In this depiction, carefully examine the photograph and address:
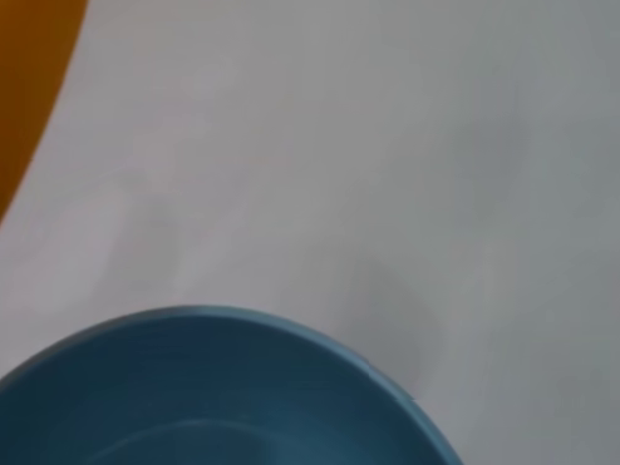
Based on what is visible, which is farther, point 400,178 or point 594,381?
point 400,178

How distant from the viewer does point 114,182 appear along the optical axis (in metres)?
0.420

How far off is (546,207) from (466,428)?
10.2 centimetres

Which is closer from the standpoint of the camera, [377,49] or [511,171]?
[511,171]

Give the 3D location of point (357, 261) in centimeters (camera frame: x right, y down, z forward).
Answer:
(2.1, 1.3, 34.3)

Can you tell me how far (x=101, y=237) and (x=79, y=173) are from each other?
54mm

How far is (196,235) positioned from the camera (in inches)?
14.96

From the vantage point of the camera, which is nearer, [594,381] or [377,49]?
[594,381]

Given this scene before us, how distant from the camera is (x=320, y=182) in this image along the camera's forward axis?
375mm

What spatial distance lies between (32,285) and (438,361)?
0.703 ft

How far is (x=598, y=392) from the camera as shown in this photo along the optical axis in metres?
0.281

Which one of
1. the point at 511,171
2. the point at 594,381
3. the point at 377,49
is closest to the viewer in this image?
the point at 594,381

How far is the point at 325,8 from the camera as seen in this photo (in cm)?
45.5

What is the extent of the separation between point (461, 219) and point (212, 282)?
0.390 feet

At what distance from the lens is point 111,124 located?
450 mm

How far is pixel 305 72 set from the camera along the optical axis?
0.427 m

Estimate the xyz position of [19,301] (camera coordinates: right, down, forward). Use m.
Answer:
(-0.148, 0.035, 0.388)

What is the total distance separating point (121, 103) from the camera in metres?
0.459

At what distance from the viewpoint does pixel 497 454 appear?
0.282 m

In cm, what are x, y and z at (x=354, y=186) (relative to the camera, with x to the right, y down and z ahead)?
(2.2, -2.3, 36.8)

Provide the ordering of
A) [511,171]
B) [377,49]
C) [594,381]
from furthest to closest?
[377,49], [511,171], [594,381]

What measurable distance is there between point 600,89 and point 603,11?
5.4cm

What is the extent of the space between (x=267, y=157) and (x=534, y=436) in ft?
0.633
